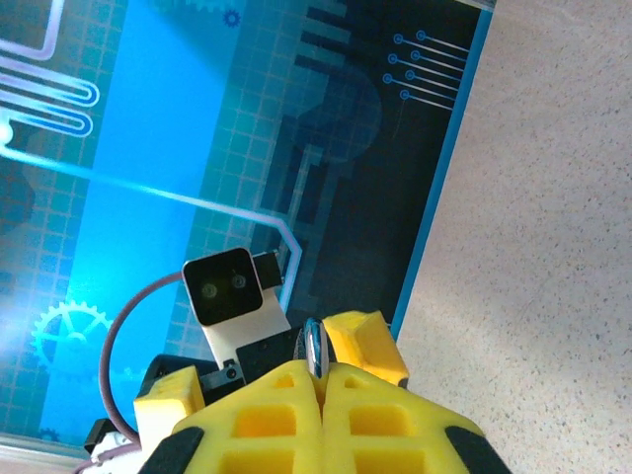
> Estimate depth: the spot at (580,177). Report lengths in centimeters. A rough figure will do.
35 centimeters.
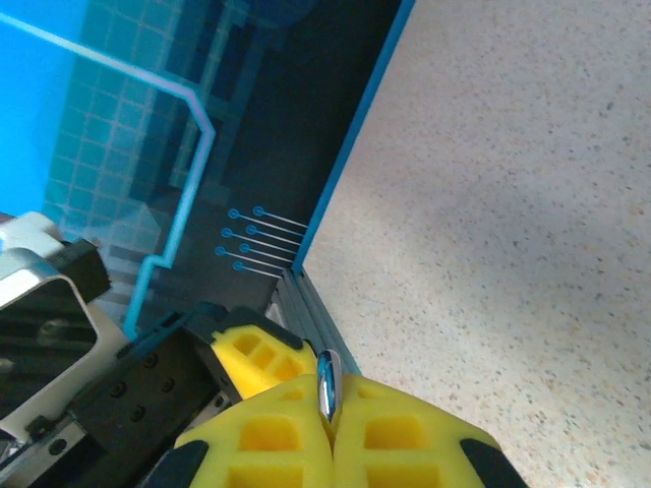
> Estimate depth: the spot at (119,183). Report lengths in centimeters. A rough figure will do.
62 centimeters.
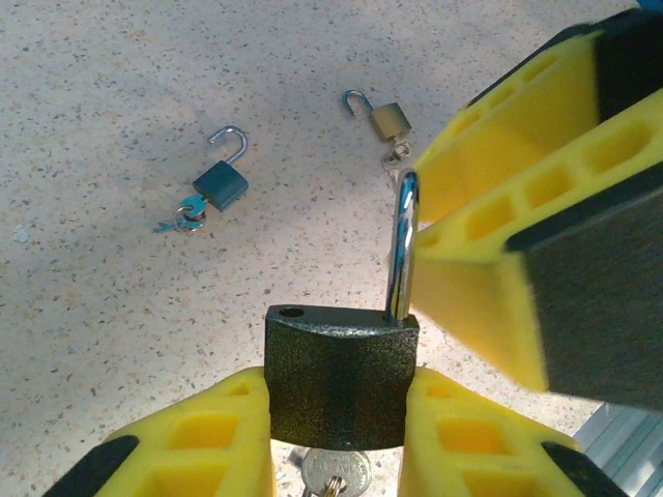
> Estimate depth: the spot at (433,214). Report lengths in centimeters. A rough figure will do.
13 centimeters.
